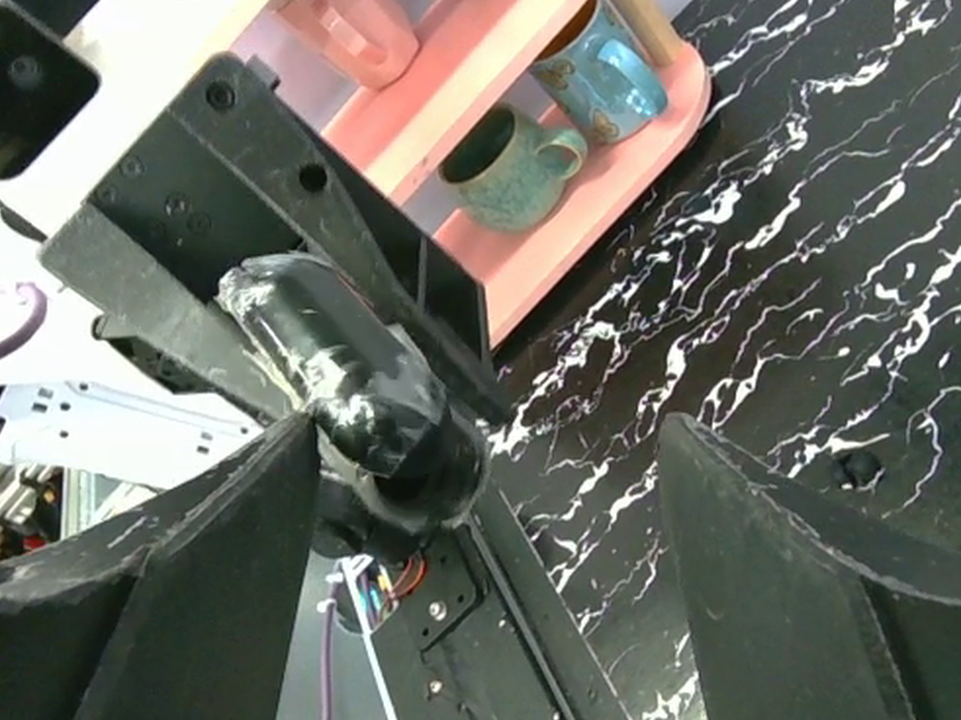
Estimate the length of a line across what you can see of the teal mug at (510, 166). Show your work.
Actual size ≈ 10.1 cm
Endpoints: (475, 220), (539, 124)
Size in the image = √((539 - 475)² + (220 - 124)²) = 115 px
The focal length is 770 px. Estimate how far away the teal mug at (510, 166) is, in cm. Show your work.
Depth = focal length × actual size / size in the image = 770 × 10.1 / 115 = 67.6 cm
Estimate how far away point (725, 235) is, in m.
0.61
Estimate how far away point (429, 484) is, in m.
0.15
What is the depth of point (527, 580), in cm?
57.1
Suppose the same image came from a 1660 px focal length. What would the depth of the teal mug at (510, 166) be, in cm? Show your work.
Depth = focal length × actual size / size in the image = 1660 × 10.1 / 115 = 145.8 cm
